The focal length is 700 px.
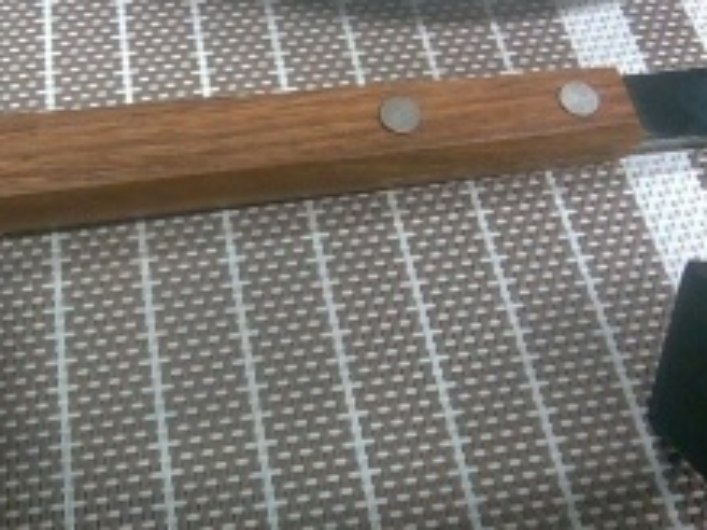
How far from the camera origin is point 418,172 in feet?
0.35

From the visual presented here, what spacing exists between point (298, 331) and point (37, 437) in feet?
0.13

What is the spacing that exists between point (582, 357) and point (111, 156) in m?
0.07

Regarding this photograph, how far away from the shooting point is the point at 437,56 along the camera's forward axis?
0.12 m

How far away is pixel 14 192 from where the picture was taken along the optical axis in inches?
3.54

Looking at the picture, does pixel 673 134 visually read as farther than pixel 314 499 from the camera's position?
Yes

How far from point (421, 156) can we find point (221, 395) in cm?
4.5

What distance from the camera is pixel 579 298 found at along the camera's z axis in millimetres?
109

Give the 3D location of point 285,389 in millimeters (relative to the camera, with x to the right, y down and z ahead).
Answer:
(-10, 17, 97)

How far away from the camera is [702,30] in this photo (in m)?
0.13

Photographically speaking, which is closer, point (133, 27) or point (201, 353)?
point (201, 353)

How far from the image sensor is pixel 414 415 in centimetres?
9.8

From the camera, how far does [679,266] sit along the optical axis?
11.4 centimetres

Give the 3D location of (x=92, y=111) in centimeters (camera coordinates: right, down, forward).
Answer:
(-3.7, -2.2, 9.5)

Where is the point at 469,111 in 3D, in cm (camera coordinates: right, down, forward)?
(1.6, -2.2, 10.6)

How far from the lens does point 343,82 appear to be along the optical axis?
119 mm

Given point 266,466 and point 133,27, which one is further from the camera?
point 133,27

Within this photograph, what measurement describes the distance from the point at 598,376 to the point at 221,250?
0.186ft

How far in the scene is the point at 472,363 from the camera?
0.337ft

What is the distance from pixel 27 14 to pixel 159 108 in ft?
0.14

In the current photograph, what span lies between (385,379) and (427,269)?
0.060 feet
